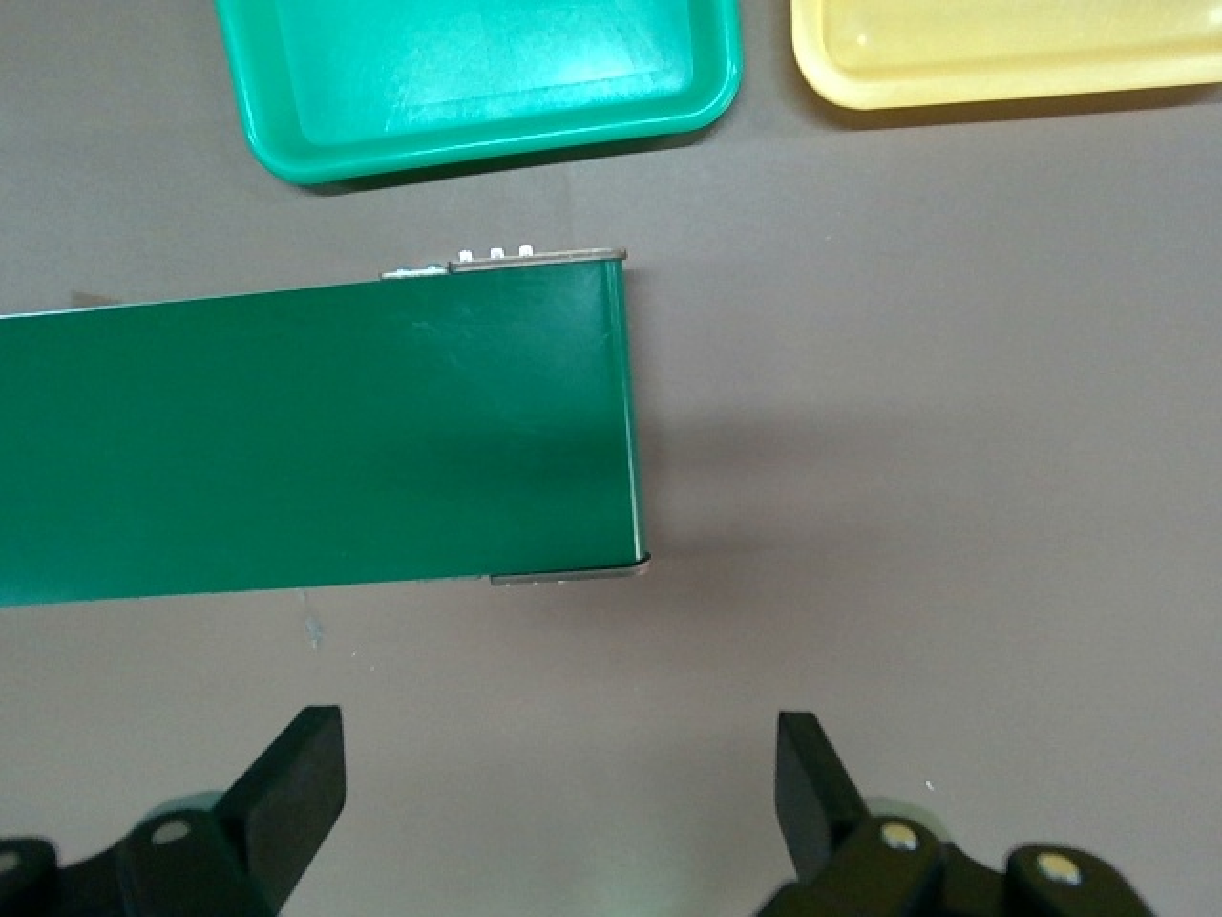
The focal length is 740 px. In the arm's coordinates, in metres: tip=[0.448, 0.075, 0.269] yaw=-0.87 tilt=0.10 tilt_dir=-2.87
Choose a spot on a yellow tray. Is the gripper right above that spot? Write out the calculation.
Yellow tray: at (867, 52)
Going straight down, the gripper lands at: (607, 495)
Offset right in the picture ≈ 0.134 m
Offset up in the picture ≈ 0.218 m
Picture right, in the arm's axes = (cos(yaw), sin(yaw)) = (cos(-0.87), sin(-0.87)) = (0.645, -0.764)
Picture up, in the arm's axes = (-sin(yaw), cos(yaw)) = (0.764, 0.645)
Move = offset right · picture right + offset up · picture up = 0.134 · (0.645, -0.764) + 0.218 · (0.764, 0.645) = (0.253, 0.038) m
Goal = tip + move = (0.448, 0.075) + (0.253, 0.038) = (0.701, 0.113) m
Distance to move = √(0.253² + 0.038²) = 0.256 m
Lined up (within 0.02 m)? 0.256 ≥ 0.02, so no
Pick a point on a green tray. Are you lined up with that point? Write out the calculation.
Green tray: at (363, 86)
Going straight down, the gripper lands at: (607, 495)
Offset right in the picture ≈ -0.128 m
Offset up in the picture ≈ 0.208 m
Picture right, in the arm's axes = (cos(yaw), sin(yaw)) = (cos(-0.87), sin(-0.87)) = (0.645, -0.764)
Picture up, in the arm's axes = (-sin(yaw), cos(yaw)) = (0.764, 0.645)
Move = offset right · picture right + offset up · picture up = -0.128 · (0.645, -0.764) + 0.208 · (0.764, 0.645) = (0.076, 0.232) m
Goal = tip + move = (0.448, 0.075) + (0.076, 0.232) = (0.524, 0.307) m
Distance to move = √(0.076² + 0.232²) = 0.244 m
Lined up (within 0.02 m)? 0.244 ≥ 0.02, so no
